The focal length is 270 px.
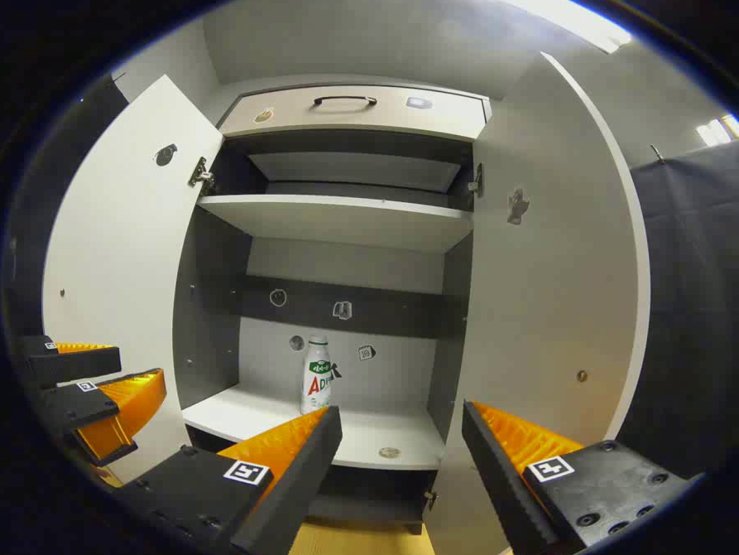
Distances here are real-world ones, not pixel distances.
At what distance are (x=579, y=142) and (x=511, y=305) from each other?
0.179 meters

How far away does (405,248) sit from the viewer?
0.599m

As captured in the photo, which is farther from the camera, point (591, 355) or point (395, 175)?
point (395, 175)

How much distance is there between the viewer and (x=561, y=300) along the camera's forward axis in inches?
5.92

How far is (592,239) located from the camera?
0.400ft

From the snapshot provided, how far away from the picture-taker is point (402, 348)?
1.882 feet

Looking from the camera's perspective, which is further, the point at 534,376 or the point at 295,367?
the point at 295,367

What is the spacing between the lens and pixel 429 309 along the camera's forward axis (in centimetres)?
58.3

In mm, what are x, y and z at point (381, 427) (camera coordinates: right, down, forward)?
(16, 338, 452)

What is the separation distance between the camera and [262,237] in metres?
0.626

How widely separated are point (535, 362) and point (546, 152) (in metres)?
0.206

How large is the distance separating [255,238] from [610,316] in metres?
0.691

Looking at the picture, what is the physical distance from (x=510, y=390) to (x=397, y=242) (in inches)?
16.42

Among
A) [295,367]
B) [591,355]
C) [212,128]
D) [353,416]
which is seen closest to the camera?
[591,355]

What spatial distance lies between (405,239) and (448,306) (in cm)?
17.7

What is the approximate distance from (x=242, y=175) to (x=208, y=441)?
2.116ft

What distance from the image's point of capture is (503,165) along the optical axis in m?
0.263

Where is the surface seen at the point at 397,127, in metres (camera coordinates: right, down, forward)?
(0.040, -0.288, 0.382)

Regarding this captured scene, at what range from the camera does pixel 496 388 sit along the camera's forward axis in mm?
219

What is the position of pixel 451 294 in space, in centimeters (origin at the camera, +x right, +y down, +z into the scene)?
(15.9, 3.7, 49.5)

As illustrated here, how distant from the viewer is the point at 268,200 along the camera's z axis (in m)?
0.391

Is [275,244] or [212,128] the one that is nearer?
[212,128]

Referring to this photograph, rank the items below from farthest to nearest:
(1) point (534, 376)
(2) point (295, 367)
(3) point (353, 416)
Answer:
(2) point (295, 367)
(3) point (353, 416)
(1) point (534, 376)
